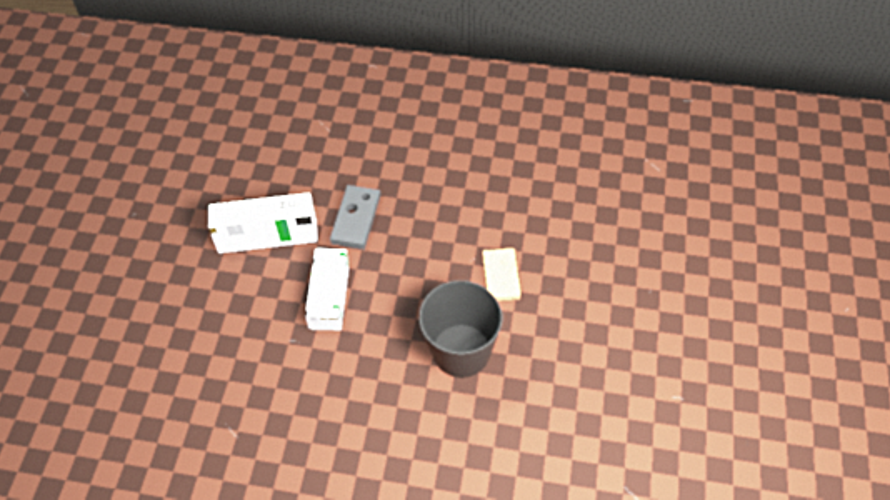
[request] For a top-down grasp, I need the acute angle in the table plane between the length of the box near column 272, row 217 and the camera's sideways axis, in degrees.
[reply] 7 deg
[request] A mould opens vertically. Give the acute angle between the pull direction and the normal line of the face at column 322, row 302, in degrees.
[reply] 0 deg
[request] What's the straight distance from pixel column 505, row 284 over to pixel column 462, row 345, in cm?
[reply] 8.0 cm
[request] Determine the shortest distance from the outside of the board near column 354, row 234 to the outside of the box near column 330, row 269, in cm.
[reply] 2.1 cm
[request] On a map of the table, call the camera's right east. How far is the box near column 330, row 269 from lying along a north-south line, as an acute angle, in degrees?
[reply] 5 deg
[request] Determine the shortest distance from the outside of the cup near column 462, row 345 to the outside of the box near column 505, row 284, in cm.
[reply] 3.2 cm
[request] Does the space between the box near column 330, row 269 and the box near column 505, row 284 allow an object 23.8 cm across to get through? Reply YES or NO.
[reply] NO
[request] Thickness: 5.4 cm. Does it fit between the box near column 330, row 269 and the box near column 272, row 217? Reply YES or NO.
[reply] NO
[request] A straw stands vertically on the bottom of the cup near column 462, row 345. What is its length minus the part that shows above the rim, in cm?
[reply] 7.0 cm
